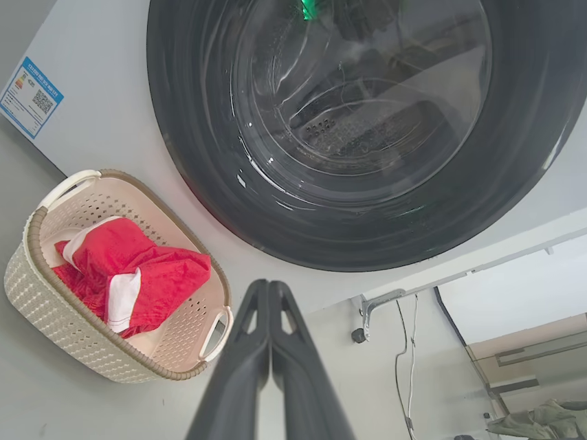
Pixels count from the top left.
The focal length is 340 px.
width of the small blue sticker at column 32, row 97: 6.8 centimeters
